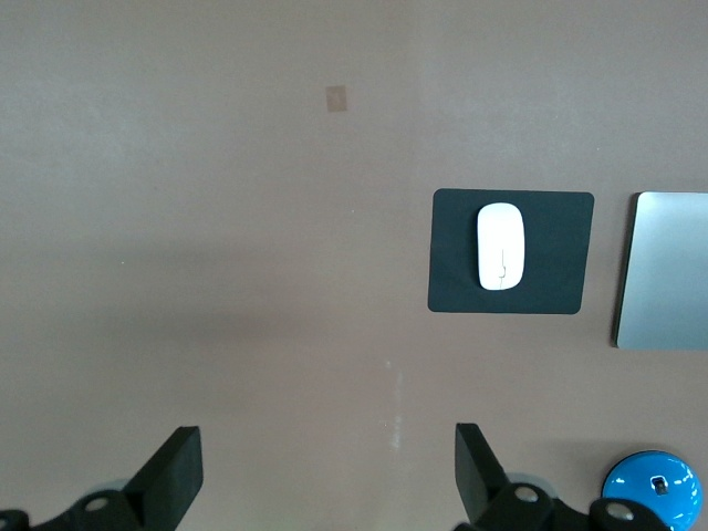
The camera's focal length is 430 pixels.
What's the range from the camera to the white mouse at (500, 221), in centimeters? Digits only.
53

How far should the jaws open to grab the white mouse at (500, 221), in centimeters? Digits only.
6

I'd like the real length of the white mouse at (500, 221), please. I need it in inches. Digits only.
4

